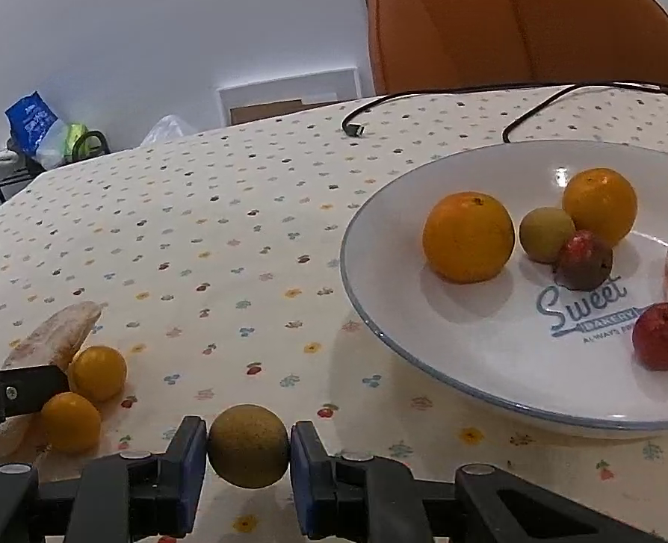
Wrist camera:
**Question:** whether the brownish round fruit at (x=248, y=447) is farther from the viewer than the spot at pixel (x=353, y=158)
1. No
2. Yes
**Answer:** 1.

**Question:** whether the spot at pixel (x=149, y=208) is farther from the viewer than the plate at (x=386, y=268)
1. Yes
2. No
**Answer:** 1.

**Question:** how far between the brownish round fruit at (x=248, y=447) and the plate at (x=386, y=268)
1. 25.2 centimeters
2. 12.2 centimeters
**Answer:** 2.

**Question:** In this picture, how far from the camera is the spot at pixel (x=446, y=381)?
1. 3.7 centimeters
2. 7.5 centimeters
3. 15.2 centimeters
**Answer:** 3.

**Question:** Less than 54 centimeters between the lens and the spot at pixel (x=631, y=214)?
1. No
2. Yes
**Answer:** 2.

